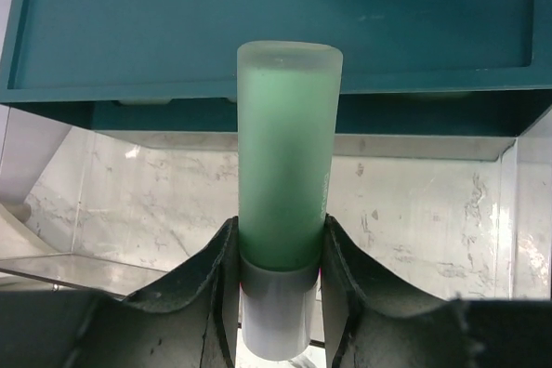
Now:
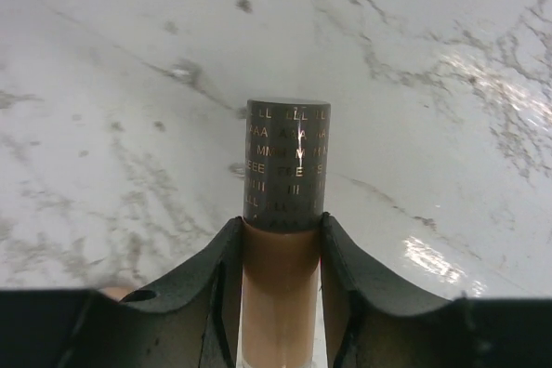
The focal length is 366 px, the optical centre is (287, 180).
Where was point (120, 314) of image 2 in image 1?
on the gripper
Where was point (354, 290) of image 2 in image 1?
on the gripper
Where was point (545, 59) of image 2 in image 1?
out of view
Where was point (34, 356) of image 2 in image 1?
on the gripper
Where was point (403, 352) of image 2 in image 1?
on the gripper
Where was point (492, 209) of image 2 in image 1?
out of view
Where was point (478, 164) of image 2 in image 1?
out of view
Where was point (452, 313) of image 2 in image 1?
on the gripper
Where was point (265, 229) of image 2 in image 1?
moved
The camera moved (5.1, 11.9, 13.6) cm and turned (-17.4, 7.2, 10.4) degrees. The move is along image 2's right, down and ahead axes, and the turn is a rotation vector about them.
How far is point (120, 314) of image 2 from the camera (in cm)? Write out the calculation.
Same point in image 1: it moves with the camera, so can't triangulate
Estimated depth: about 4.2 cm
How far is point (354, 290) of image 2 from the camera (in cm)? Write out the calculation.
Same point in image 1: it moves with the camera, so can't triangulate
Estimated depth: about 7.9 cm
